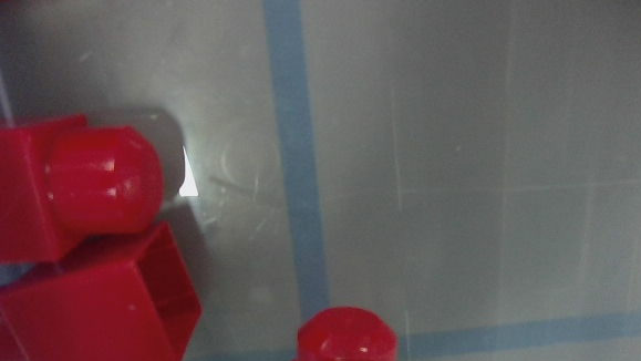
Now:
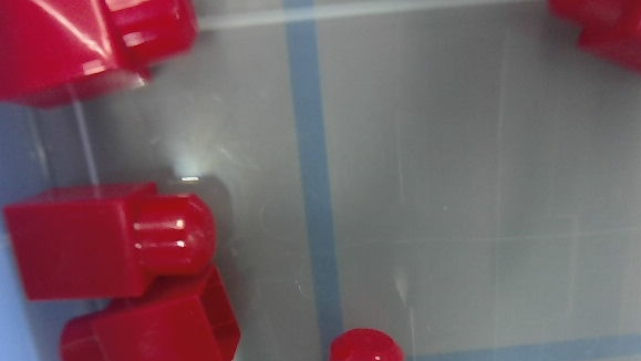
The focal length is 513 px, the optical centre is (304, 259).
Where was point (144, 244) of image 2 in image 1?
[60, 193]
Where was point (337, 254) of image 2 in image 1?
[320, 210]
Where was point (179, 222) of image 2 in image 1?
[109, 163]
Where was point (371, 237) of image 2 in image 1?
[363, 189]
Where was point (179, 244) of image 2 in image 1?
[110, 192]
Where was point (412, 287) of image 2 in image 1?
[412, 252]
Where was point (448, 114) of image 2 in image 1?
[465, 28]
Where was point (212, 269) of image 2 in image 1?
[160, 228]
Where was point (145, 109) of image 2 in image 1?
[67, 14]
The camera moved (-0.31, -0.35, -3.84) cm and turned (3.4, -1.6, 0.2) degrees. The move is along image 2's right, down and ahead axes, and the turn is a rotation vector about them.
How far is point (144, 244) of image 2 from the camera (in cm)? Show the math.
In image 1: (60, 193)
Lens distortion: small
Without the rotation = (60, 193) rotated by (-3.4, 1.6, -0.2) degrees = (79, 225)
Parallax in x = 79 - 144 = -65 px
Pixels from centre = 79 - 304 = -225 px
Depth = (focal length · move right - pixels from centre · move ahead) / parallax = (513 · (-0.31) - (-225) · (-3.84)) / (-65) = (-159.03 - 864) / (-65) = -1023.03 / (-65) = 15.7 cm
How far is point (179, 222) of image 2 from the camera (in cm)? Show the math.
In image 1: (109, 163)
Lens distortion: small
Without the rotation = (109, 163) rotated by (-3.4, 1.6, -0.2) degrees = (127, 196)
Parallax in x = 127 - 179 = -52 px
Pixels from centre = 127 - 304 = -177 px
Depth = (focal length · move right - pixels from centre · move ahead) / parallax = (513 · (-0.31) - (-177) · (-3.84)) / (-52) = (-159.03 - 679.68) / (-52) = -838.71 / (-52) = 16.1 cm
